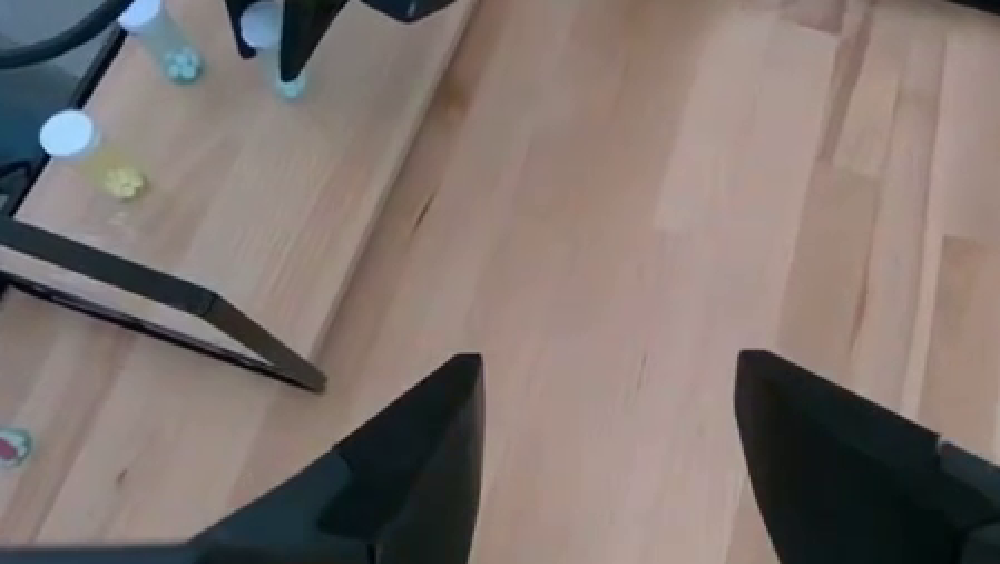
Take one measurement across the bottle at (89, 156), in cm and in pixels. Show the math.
True size ≈ 6.3 cm
Endpoints: (51, 118), (129, 196)
Apparent size = √((129 - 51)² + (196 - 118)²) = 110 px
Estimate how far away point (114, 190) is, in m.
0.420
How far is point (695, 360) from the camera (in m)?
0.450
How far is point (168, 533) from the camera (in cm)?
41.0
